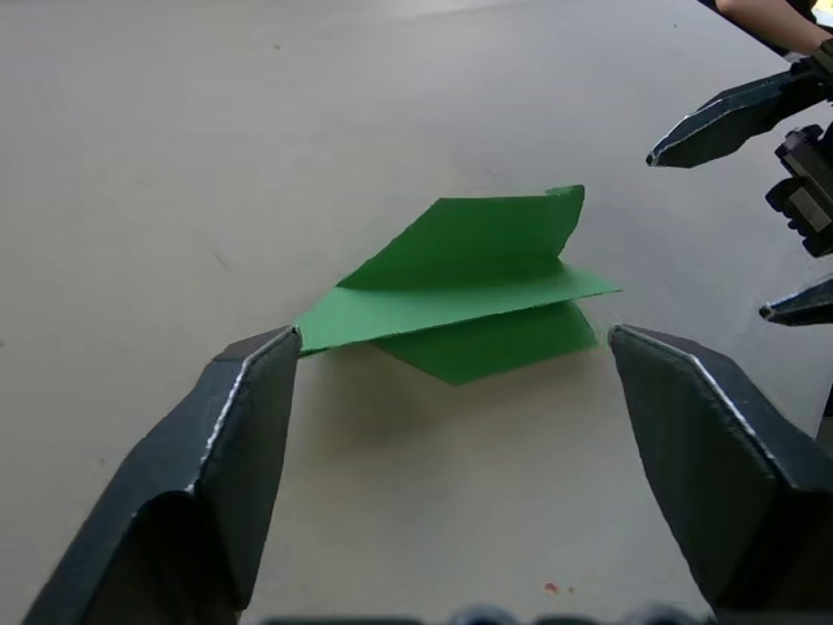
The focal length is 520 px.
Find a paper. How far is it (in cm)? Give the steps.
Position in the image: (464, 296)
Opposite edges: (427, 211), (474, 378)
Size in the image = √((474 - 427)² + (378 - 211)²) = 173 px
Actual size ≈ 6.4 cm
Depth = focal length × actual size / size in the image = 520 × 6.4 / 173 = 19.2 cm
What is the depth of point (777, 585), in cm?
6.2
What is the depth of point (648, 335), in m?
0.089
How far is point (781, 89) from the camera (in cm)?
20.5
